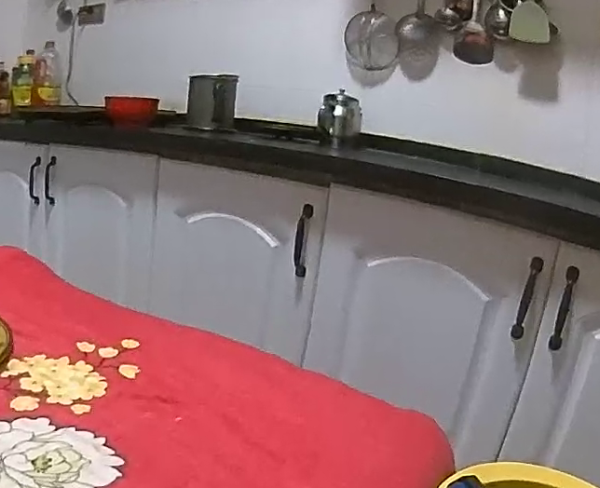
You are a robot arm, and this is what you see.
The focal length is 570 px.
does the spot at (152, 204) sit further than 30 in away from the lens yes
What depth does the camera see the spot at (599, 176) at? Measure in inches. Looks like 48.6 in.
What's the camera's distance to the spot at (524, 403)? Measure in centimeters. It's about 83.4 cm away.
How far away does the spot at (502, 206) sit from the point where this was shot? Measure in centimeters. Approximately 81.3 cm.
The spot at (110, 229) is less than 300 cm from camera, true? yes
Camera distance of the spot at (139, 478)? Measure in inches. Somewhere near 12.6 in.
